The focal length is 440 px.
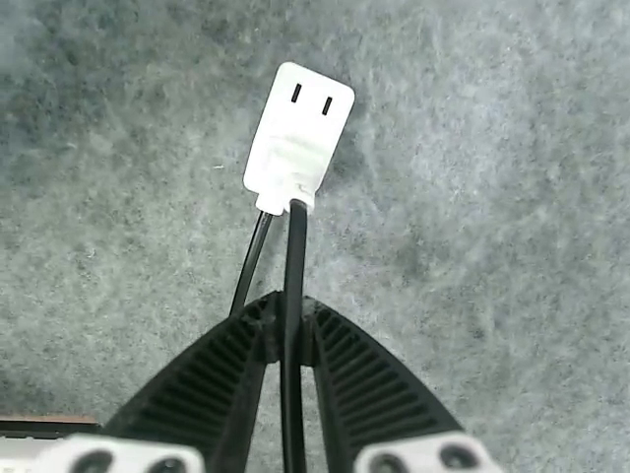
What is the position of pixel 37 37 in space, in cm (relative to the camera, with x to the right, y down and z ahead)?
(-10.8, -7.5, 16.7)

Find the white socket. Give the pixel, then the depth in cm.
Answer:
[297,134], 17.3 cm

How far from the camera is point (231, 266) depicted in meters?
0.207

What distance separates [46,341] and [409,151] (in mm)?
193

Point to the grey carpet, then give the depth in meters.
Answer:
(491, 196), 0.200 meters

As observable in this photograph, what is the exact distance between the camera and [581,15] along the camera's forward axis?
0.559 ft

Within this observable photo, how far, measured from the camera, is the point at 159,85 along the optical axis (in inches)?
6.96

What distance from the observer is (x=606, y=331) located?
0.231 m

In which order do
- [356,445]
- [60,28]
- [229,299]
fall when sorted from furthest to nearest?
[229,299], [60,28], [356,445]

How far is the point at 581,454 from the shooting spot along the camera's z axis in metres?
0.266

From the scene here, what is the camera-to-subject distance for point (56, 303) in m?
0.208

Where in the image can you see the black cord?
[293, 247]

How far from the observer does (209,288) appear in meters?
0.211

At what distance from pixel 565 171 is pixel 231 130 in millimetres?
145

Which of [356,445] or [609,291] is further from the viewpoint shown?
[609,291]

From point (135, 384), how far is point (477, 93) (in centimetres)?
21.2

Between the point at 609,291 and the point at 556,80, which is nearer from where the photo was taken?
the point at 556,80

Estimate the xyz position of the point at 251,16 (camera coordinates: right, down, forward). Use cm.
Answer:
(-2.7, -8.4, 16.9)

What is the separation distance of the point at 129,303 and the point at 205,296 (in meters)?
0.035

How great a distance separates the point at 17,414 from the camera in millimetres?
229
